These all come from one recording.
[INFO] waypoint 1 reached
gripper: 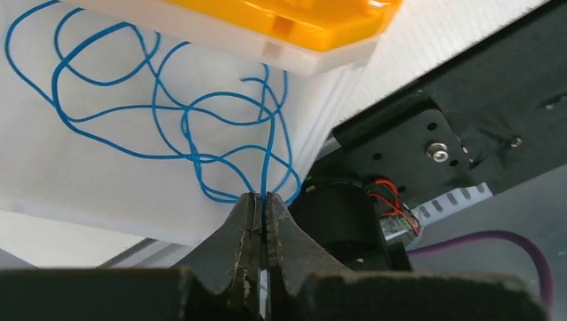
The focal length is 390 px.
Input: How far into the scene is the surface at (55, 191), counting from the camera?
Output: Close to 19.6 centimeters.
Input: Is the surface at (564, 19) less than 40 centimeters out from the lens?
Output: yep
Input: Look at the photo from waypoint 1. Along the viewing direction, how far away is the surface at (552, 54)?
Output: It's roughly 22.6 centimeters from the lens.
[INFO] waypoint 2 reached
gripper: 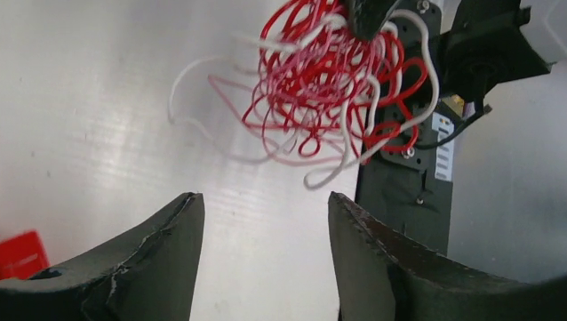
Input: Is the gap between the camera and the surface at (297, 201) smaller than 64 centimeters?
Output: yep
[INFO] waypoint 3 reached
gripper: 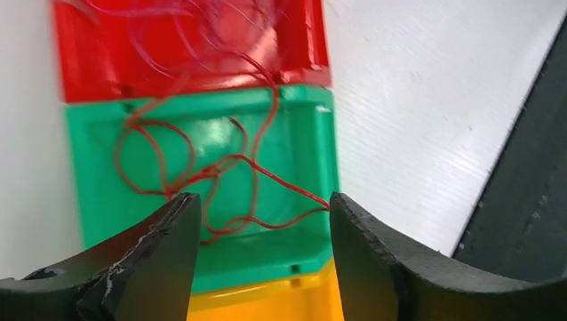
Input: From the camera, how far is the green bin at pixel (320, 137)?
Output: Estimated at 28.2 centimeters.
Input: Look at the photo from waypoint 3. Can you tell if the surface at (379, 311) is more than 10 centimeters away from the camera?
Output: nope
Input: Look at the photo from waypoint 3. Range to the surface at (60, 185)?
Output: 28.2 centimeters or so.
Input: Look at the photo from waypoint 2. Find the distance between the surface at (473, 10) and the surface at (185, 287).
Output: It comes to 31.4 centimeters.
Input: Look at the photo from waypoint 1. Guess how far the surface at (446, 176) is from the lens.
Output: 27.9 centimeters from the camera.
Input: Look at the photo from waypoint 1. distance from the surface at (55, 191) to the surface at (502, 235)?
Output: It's about 33.6 centimeters.
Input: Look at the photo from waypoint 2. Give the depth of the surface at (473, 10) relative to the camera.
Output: Roughly 31.4 centimeters.
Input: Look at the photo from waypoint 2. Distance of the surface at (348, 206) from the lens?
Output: Maybe 12.4 centimeters.
